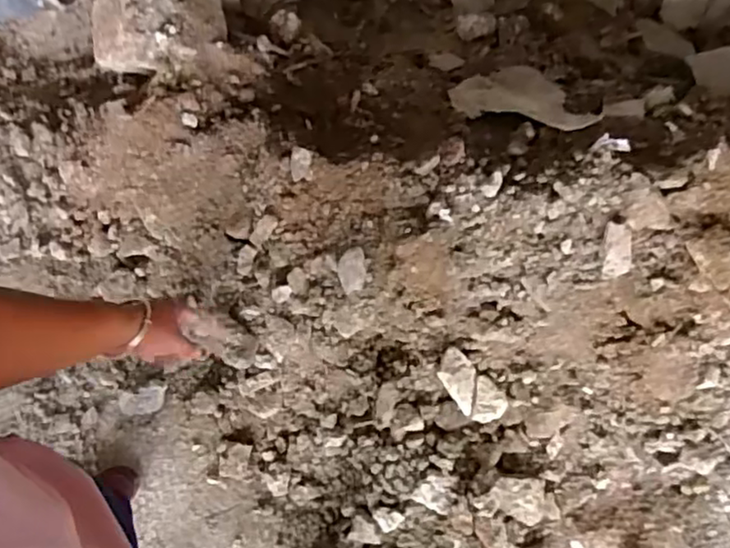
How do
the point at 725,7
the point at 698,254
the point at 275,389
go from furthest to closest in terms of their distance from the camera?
the point at 725,7
the point at 275,389
the point at 698,254

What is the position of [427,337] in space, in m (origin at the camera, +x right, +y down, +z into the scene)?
(0.120, 0.126, 1.278)

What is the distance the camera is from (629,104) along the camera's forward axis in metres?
1.49

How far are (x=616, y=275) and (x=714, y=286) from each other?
16.7 cm

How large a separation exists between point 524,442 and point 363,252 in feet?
1.59

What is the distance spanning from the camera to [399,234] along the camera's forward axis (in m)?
1.26

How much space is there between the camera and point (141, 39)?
1396 mm

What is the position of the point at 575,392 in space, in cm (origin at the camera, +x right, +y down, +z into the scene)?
(40.1, 23.0, 125.5)

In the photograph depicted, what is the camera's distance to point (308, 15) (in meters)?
1.77

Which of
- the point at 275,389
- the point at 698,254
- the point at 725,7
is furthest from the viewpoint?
the point at 725,7

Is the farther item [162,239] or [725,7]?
[725,7]

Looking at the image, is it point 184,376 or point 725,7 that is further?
point 725,7

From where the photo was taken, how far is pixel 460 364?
1256 mm

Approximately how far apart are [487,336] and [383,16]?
942 mm

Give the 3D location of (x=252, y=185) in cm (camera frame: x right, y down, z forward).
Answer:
(-23.2, -17.9, 135.7)

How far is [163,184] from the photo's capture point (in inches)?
55.09

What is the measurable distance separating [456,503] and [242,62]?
1055 mm

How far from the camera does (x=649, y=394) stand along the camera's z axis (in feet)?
4.15

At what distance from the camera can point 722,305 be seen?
121.0cm

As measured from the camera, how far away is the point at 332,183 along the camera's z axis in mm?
1299

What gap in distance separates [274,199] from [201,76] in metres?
0.36

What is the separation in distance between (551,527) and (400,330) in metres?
0.48

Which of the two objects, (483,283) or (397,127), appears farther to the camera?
(397,127)
